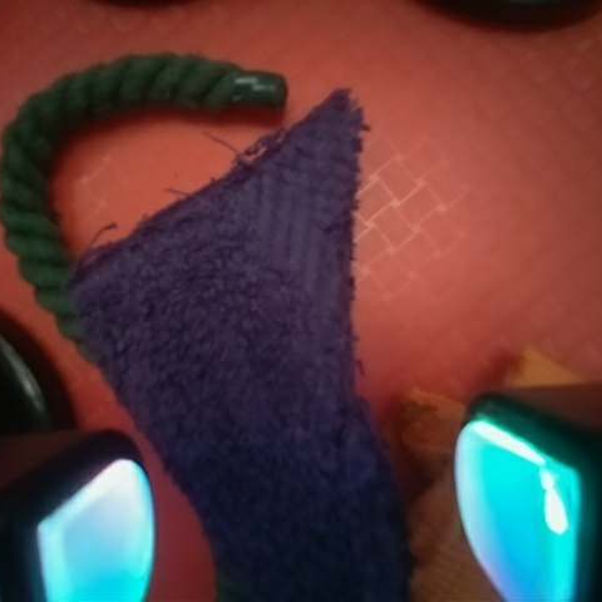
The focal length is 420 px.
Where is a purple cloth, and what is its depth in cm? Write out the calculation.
Location: (213, 314)
Endpoints: (106, 374), (353, 348)
Size in pixels = sqrt((353 - 106)^2 + (374 - 348)^2) = 248 px
Real size: about 5.0 cm
Depth = focal length * real size / size in pixels = 420 * 5.0 / 248 = 8.5 cm
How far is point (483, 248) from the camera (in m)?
0.10
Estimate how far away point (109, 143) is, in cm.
10.5
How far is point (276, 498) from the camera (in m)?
0.08
